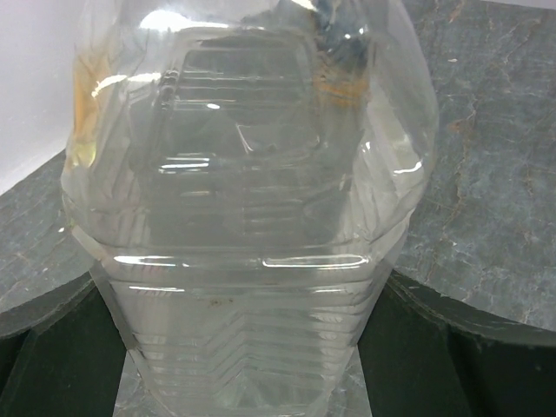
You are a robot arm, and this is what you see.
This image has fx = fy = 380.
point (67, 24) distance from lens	50.0 cm.
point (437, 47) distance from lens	51.6 cm.
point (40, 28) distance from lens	48.0 cm.
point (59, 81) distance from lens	52.5 cm.
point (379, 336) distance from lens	11.6 cm.
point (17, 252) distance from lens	43.1 cm.
